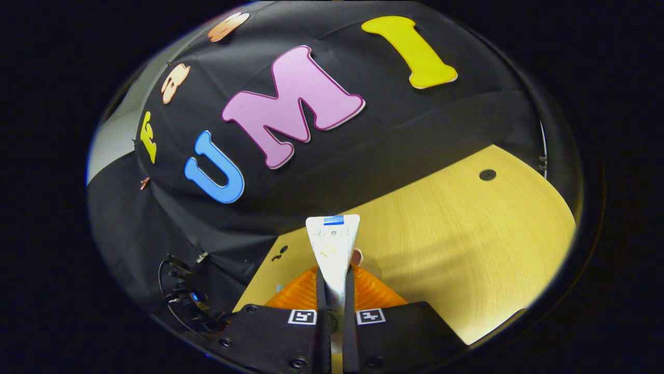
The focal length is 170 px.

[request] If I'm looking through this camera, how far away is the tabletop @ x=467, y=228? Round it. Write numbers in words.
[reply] twenty-five centimetres
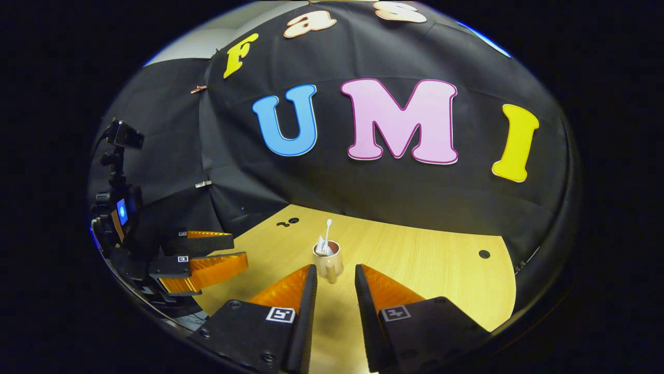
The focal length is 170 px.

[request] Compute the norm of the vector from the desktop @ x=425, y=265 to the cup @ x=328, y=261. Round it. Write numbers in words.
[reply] thirty-one centimetres
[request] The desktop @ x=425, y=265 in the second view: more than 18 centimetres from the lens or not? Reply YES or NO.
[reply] YES
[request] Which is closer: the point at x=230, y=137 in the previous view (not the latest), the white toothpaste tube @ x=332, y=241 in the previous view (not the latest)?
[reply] the white toothpaste tube @ x=332, y=241 in the previous view (not the latest)
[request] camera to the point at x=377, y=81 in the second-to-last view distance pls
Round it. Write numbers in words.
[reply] thirty-one centimetres
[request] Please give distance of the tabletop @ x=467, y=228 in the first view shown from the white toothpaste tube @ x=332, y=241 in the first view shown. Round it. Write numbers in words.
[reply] thirty-one centimetres
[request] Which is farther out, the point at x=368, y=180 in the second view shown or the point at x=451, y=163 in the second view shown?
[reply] the point at x=368, y=180 in the second view shown
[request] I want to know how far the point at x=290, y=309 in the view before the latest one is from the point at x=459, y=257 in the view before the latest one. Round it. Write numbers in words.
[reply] thirty centimetres
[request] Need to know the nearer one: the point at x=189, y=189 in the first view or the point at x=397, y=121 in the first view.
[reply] the point at x=397, y=121 in the first view
